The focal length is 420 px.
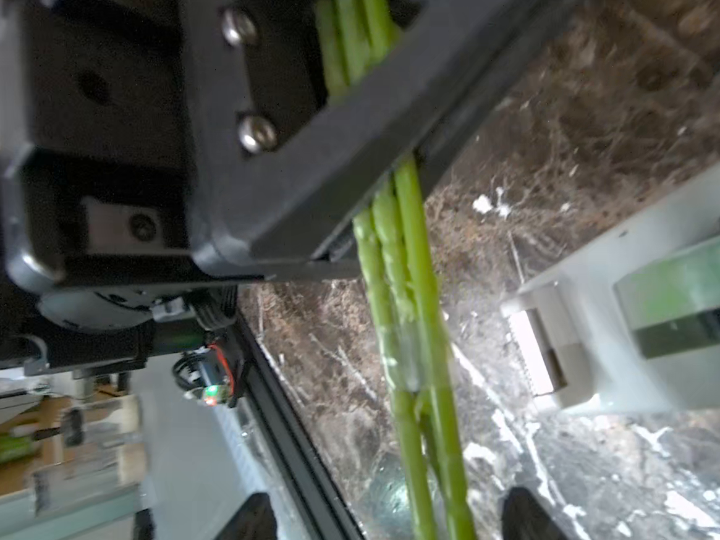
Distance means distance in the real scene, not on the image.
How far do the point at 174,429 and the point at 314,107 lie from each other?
628 millimetres

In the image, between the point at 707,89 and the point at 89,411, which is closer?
the point at 707,89

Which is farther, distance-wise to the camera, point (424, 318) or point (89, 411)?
point (89, 411)

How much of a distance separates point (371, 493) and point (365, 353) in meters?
0.086

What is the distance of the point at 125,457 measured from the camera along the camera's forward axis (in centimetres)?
74.4

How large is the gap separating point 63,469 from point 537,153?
83.5 centimetres

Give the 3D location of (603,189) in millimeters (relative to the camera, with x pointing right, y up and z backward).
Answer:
(94, 29, -154)

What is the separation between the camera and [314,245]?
0.091 meters

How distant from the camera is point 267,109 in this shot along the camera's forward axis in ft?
0.279

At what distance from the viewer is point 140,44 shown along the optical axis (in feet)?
0.299

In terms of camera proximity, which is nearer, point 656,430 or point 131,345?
point 656,430

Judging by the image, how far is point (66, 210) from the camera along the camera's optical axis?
81 millimetres

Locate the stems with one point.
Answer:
[413,306]

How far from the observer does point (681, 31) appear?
13.4cm

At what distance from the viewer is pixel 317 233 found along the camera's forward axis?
0.289ft

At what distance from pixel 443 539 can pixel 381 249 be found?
54mm

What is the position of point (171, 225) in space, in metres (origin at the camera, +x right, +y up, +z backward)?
(-0.041, 0.009, -0.095)

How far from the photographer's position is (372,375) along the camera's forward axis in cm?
26.6
